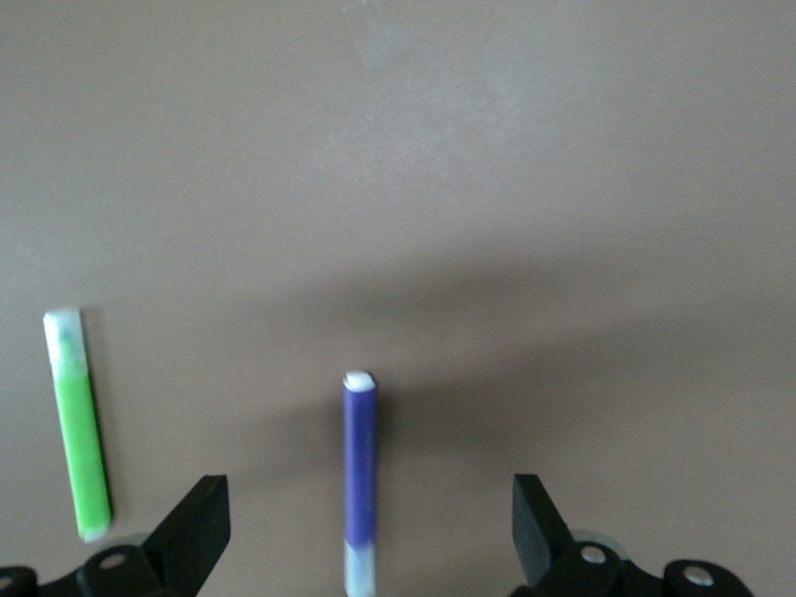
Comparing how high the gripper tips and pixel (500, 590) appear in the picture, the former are higher.
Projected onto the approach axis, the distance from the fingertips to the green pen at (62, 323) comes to 4 in.
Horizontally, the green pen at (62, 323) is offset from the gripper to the left.
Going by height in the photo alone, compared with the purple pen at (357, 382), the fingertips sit lower.
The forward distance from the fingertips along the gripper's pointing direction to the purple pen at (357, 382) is 3 in.
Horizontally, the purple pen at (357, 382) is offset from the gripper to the left.
